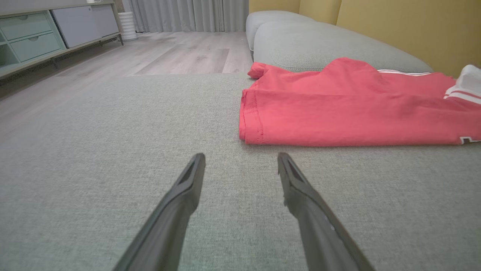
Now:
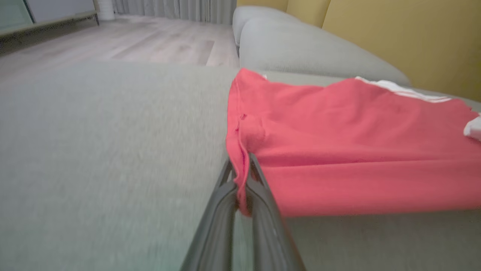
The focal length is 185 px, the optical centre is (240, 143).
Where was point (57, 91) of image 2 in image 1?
[94, 105]
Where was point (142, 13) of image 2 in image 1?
[161, 30]
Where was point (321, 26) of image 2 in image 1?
[335, 23]
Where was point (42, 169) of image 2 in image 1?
[86, 168]
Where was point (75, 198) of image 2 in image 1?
[113, 190]
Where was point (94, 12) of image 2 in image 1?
[118, 34]
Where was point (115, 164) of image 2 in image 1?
[144, 162]
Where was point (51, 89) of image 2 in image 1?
[88, 104]
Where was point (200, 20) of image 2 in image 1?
[215, 30]
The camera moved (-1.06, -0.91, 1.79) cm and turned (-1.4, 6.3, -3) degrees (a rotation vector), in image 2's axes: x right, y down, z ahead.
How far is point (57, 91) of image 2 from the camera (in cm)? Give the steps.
Match in image 1: (94, 105)
Lens distortion: too large to triangulate
Depth by eye ≈ 23.9 cm
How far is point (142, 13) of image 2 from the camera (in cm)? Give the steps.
Match in image 1: (161, 30)
Lens distortion: small
Without the rotation = (161, 30) rotated by (1.4, -6.3, 3) degrees = (141, 12)
Disparity in x = 141 - 142 = -1 px, too small to triangulate
Depth by eye ≈ 298.1 cm
